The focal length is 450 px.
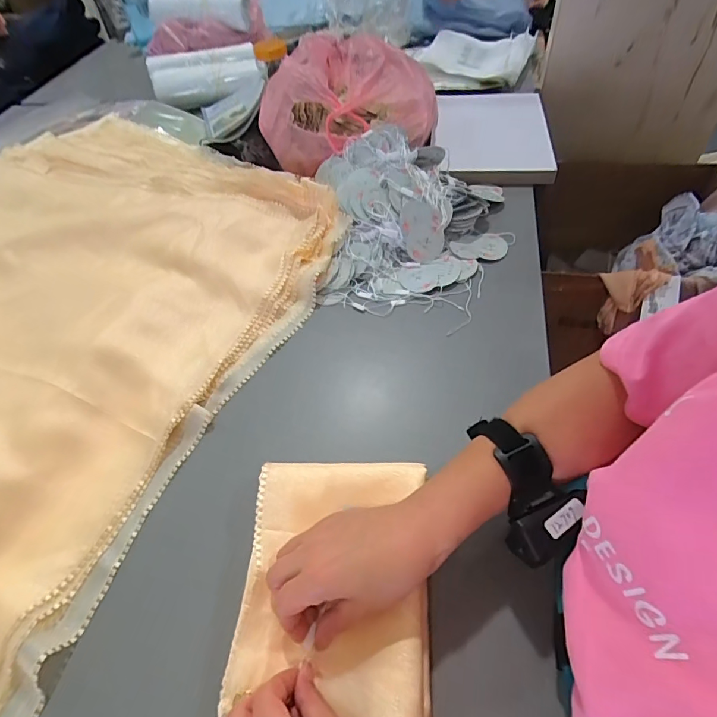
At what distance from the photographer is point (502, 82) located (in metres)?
0.843

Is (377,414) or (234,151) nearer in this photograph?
(234,151)

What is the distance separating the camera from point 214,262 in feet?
1.985

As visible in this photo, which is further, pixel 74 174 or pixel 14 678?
pixel 74 174

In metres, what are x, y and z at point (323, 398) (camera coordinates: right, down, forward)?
(-0.073, 0.085, 0.948)

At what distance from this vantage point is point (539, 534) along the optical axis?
1.070 feet

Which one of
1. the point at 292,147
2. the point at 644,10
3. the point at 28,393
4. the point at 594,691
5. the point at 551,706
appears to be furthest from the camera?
the point at 644,10

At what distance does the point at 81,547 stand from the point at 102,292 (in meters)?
0.308

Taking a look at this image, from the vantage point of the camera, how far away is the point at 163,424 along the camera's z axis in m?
0.472

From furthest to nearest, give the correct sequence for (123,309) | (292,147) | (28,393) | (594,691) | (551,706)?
(292,147) → (123,309) → (28,393) → (551,706) → (594,691)

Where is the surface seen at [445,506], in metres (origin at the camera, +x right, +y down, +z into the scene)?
(0.065, 0.110, 0.334)

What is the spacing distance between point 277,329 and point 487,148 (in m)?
0.696

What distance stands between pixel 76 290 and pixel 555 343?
2.586 ft

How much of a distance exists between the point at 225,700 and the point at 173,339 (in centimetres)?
36.8

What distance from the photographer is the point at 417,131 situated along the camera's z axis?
25.63 inches

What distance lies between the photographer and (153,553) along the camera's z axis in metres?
0.664

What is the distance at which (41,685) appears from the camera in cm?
34.8

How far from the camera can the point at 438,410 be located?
98.4 centimetres

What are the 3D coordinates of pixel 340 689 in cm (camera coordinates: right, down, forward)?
(-1.3, 24.1, 32.6)

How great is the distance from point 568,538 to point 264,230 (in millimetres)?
532

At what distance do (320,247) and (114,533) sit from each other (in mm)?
412

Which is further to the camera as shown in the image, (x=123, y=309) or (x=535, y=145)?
(x=535, y=145)

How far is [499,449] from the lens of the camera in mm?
345
